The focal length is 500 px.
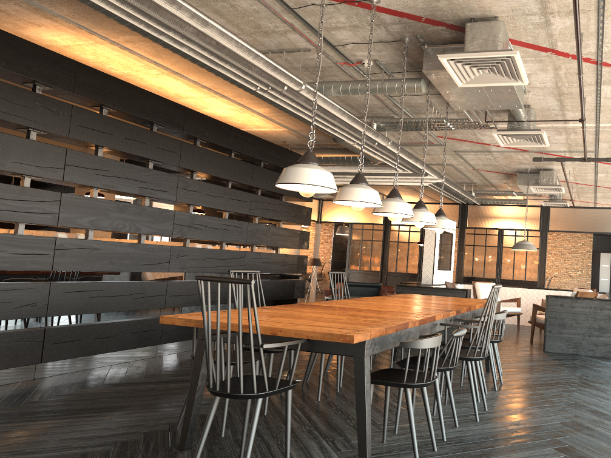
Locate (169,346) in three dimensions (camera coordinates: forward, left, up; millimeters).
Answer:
(6300, 1413, -1298)

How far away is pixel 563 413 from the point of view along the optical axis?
3.71 meters

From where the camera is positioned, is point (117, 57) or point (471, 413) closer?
point (471, 413)

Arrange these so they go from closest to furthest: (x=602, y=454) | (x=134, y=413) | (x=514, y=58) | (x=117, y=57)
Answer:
(x=602, y=454), (x=514, y=58), (x=134, y=413), (x=117, y=57)

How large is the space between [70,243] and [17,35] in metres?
2.17

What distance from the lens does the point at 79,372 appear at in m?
5.40

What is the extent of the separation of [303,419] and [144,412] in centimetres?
110

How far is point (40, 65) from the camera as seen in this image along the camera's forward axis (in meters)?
4.99

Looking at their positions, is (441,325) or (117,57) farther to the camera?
(117,57)

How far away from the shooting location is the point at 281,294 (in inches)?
312

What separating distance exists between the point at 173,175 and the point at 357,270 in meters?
8.67

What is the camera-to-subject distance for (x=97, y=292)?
5.49 metres

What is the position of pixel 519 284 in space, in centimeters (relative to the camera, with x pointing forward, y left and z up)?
(1181, -524, -141)

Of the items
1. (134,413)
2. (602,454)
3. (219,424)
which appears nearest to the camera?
(602,454)

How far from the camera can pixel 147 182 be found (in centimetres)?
591

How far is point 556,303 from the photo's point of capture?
21.9ft

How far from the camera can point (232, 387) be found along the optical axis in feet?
9.18

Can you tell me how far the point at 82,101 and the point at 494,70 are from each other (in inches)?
149

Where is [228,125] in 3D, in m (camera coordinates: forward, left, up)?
(6.84, 0.89, 1.28)

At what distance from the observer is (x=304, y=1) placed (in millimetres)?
4058

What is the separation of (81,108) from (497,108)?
12.6ft

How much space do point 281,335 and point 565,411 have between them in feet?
8.66

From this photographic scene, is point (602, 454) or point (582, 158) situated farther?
point (582, 158)
